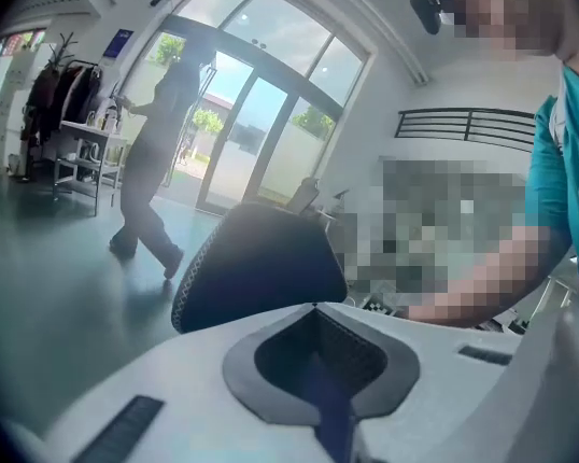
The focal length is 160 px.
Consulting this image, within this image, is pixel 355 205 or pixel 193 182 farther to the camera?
pixel 355 205

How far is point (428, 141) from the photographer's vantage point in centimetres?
203.0

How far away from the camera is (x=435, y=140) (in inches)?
75.77

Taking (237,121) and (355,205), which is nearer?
(237,121)

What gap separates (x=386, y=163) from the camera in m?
3.107

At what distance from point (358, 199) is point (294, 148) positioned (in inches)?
68.31

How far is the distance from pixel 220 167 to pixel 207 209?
714 mm

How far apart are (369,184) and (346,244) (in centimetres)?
143.7

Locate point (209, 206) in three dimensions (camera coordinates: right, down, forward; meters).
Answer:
(-1.332, -0.406, 2.580)

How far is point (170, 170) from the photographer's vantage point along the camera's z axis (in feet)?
7.957

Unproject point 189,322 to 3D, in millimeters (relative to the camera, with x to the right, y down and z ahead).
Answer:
(-167, 150, 235)

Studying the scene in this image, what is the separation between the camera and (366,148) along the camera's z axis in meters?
2.830

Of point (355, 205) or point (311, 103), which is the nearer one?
point (311, 103)

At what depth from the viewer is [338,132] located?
8.568 ft

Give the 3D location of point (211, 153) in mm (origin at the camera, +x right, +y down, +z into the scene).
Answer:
(-1291, -1242, 2391)

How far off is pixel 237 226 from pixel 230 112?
2717 millimetres

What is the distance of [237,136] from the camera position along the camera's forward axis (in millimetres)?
2306

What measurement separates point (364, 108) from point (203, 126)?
2.958 metres

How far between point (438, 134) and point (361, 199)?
2094mm

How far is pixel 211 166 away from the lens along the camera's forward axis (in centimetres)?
235.5

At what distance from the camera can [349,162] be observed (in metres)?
2.853
